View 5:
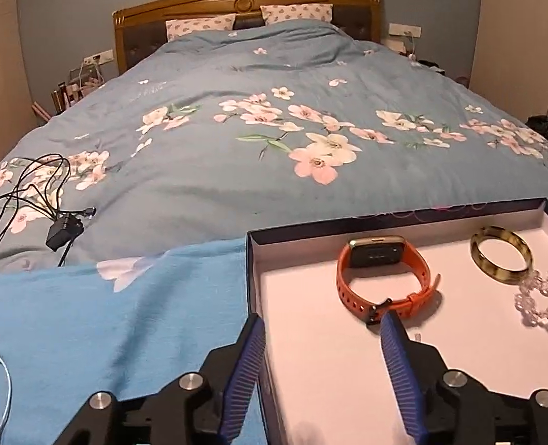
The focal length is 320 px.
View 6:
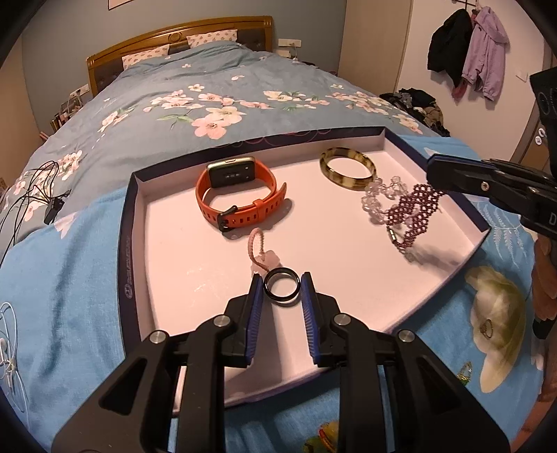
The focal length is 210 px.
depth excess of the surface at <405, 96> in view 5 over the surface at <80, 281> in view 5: 26 inches
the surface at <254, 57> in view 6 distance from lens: 49 inches
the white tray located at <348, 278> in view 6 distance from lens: 5 inches
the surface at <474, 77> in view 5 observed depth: 79 inches
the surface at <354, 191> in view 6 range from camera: 8 inches
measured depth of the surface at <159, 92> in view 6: 21 inches
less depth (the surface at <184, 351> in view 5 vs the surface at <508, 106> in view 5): the surface at <184, 351> in view 5
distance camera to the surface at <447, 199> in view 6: 7 inches
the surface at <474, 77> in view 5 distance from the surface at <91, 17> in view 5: 117 inches
